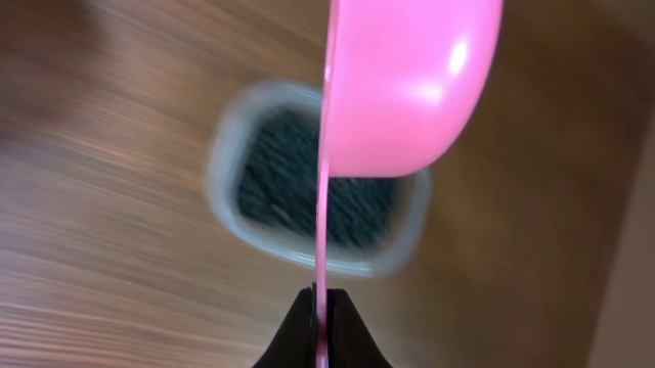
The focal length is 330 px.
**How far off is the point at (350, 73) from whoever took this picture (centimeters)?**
Around 7 cm

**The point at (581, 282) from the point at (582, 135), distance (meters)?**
Around 0.20 m

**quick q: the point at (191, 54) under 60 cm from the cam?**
Yes

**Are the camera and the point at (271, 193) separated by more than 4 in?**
Yes

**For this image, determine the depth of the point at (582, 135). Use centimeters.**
Around 44 cm

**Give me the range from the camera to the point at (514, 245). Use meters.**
Around 0.41 m

